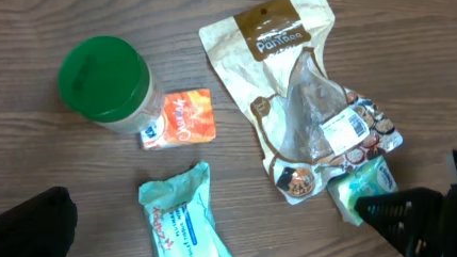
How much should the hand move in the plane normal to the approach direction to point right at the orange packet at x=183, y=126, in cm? 5.8 centimeters to the left / 11.5 centimeters down
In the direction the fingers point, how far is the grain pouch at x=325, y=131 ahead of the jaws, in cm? 24.7 centimeters
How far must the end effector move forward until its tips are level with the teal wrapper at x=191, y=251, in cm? 15.7 centimeters
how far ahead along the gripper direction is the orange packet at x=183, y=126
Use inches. 8.6 inches
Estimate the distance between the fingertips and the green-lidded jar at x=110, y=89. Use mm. 200 millimeters
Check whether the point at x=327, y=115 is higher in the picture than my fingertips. yes
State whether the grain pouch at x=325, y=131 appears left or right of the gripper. right
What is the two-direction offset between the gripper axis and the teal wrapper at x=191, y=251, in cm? 4.9 centimeters to the left / 21.8 centimeters down
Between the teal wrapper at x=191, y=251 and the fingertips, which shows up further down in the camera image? the teal wrapper at x=191, y=251
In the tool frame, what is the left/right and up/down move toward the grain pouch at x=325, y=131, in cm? 9.0 centimeters to the right / 14.0 centimeters down
